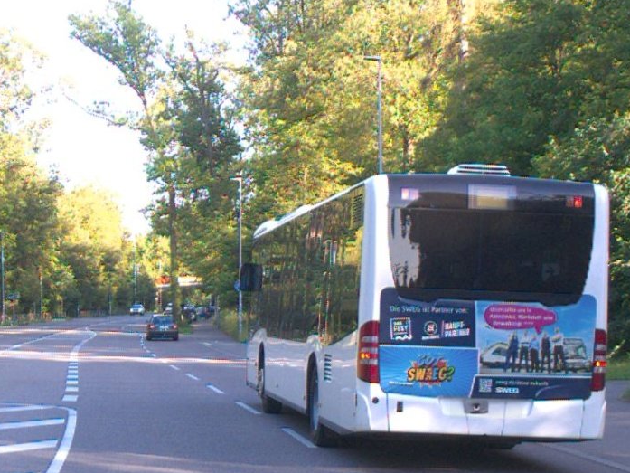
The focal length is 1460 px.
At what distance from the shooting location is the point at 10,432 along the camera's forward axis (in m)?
17.9

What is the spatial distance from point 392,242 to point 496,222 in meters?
0.98

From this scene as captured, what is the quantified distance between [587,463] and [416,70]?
6517cm

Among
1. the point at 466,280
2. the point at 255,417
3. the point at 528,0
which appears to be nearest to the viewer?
the point at 466,280

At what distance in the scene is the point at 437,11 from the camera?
71.8 meters

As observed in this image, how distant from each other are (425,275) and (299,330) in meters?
5.93

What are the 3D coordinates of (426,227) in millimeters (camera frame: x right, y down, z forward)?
(1033, -74, 13863)

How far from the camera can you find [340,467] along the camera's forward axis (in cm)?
1479

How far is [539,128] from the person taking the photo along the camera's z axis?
2192 inches

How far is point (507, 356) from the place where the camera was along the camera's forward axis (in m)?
14.0

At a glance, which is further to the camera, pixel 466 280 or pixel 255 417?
pixel 255 417

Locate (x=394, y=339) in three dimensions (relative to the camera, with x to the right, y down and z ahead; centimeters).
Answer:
(74, 92, 1378)

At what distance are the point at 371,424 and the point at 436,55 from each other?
61947 millimetres

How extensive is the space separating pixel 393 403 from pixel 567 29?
4433 cm

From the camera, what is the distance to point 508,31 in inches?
2352

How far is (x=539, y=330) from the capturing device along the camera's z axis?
14.0 meters

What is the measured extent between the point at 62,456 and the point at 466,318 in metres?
4.46

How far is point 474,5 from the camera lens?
71640mm

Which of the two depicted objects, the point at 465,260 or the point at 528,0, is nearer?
the point at 465,260

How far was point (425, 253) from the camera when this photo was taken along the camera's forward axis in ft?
45.7

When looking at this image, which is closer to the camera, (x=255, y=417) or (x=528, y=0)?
(x=255, y=417)

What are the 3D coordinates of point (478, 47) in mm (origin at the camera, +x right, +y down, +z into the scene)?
(6667, -7402, 61715)

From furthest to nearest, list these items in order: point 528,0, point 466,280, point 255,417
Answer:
point 528,0 → point 255,417 → point 466,280
